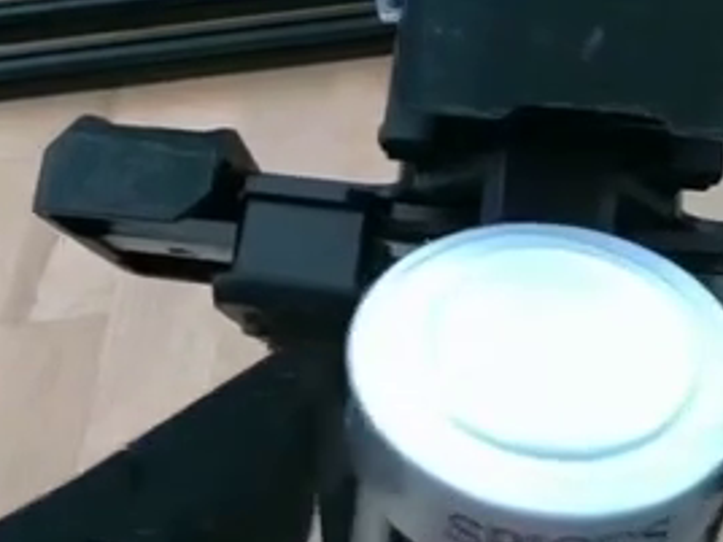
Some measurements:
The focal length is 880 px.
Which would the camera see as farther away: the spot at column 66, row 467 or the spot at column 451, row 103?
=> The spot at column 66, row 467
how far between the spot at column 66, row 467 and the spot at column 451, row 103
=> 26.0 cm
How far is the spot at column 200, row 484 from me, looking through this camera?
=> 7.1 cm
Any idea how far the spot at column 629, row 84 is from the spot at column 522, row 457?
=> 4.9 cm
Less than 5 cm from the camera: is that where the spot at column 629, row 84 is?
=> No
Please report the distance between the lens and the spot at column 522, row 457.
=> 8.3 cm
